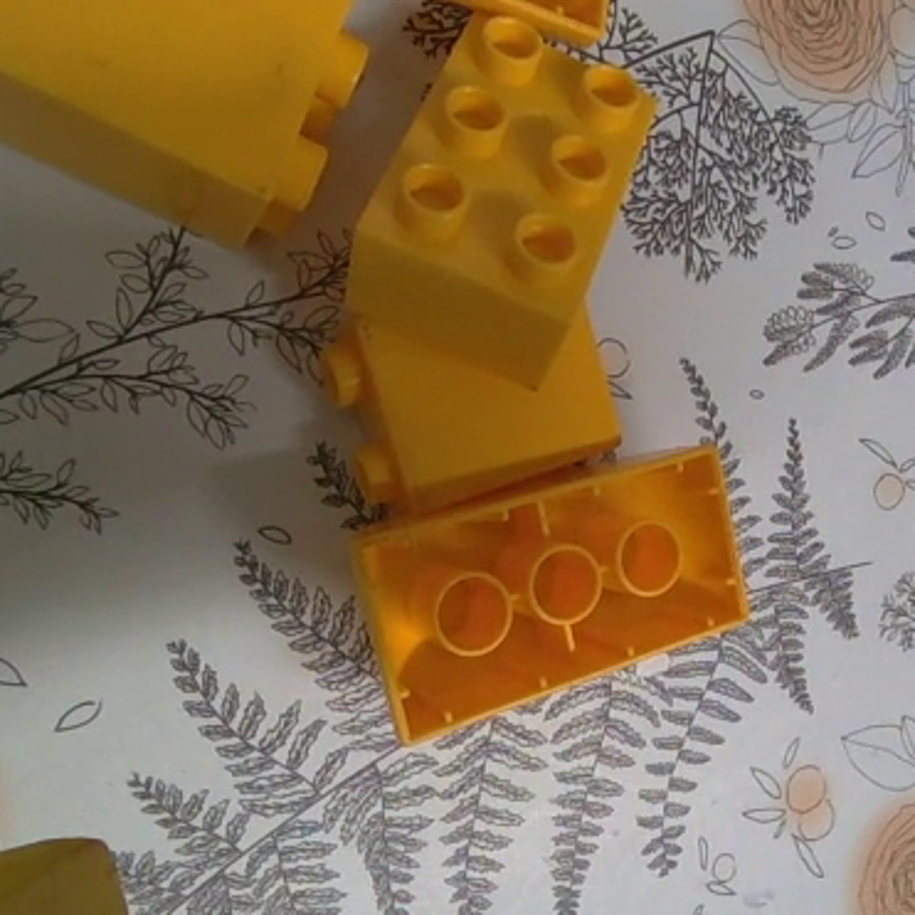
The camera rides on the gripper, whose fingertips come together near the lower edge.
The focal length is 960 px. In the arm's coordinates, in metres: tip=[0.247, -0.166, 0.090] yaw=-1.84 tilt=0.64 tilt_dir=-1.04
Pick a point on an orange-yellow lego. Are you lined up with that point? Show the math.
Orange-yellow lego: pixel (519, 595)
Where the gripper would land if lowered straight down: (426, 753)
Gap right in the image ≈ 0.016 m
Gap up in the image ≈ 0.022 m
Image right, in the arm's axes = (cos(yaw), sin(yaw)) = (cos(-1.84), sin(-1.84)) = (-0.266, -0.964)
Image up, in the arm's axes = (-sin(yaw), cos(yaw)) = (0.964, -0.266)
Move = gap right × image right + gap up × image up = 0.016 × (-0.266, -0.964) + 0.022 × (0.964, -0.266) = (0.017, -0.021) m
New position = tip + move = (0.247, -0.166) + (0.017, -0.021) = (0.264, -0.187) m
Length of the move = √(0.017² + (-0.021)²) = 0.027 m
Lined up (within 0.02 m)? 0.027 ≥ 0.02, so no
